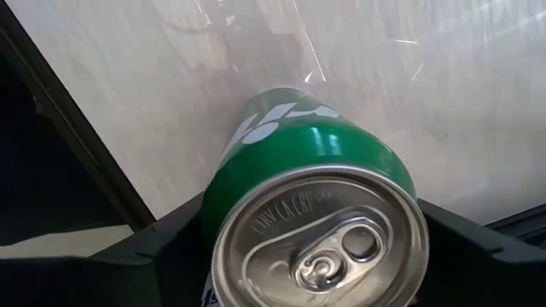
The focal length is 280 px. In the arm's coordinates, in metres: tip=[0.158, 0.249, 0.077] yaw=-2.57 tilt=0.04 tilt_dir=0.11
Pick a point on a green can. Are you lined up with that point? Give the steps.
Green can: at (311, 170)
Spot straight below the gripper: (303, 201)
Offset right in the picture ~ -0.002 m
Offset up in the picture ~ 0.029 m
Picture right, in the arm's axes = (cos(yaw), sin(yaw)) = (cos(-2.57), sin(-2.57)) = (-0.841, -0.541)
Picture up, in the arm's axes = (-sin(yaw), cos(yaw)) = (0.541, -0.841)
Move = offset right * picture right + offset up * picture up = -0.002 * (-0.841, -0.541) + 0.029 * (0.541, -0.841) = (0.017, -0.023) m
New position = tip + move = (0.158, 0.249) + (0.017, -0.023) = (0.175, 0.226) m
Length of the move = sqrt(0.017**2 + (-0.023)**2) = 0.029 m
Lined up (within 0.02 m)? 0.029 >= 0.02, so no
